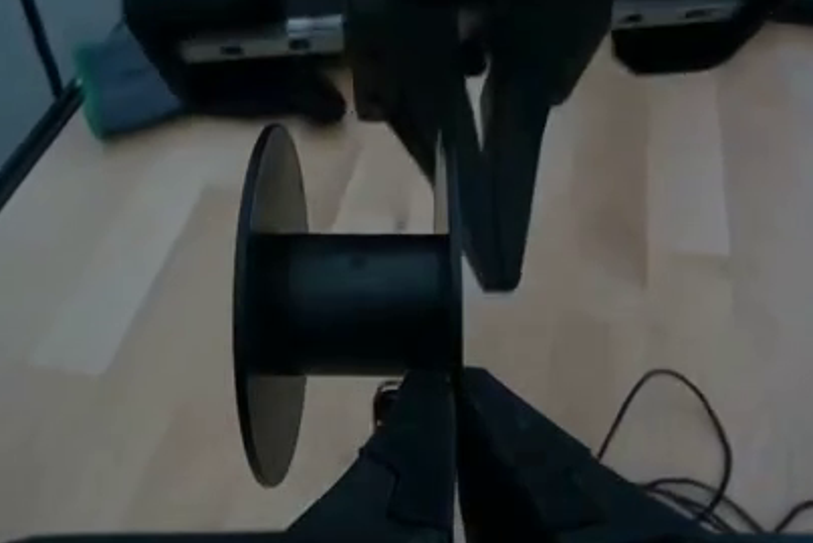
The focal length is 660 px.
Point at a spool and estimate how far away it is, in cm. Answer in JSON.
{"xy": [347, 299], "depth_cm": 11.8}
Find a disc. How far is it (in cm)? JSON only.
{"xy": [271, 392], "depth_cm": 12.1}
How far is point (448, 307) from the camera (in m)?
0.117
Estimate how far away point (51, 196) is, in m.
0.398
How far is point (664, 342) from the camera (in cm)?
31.9
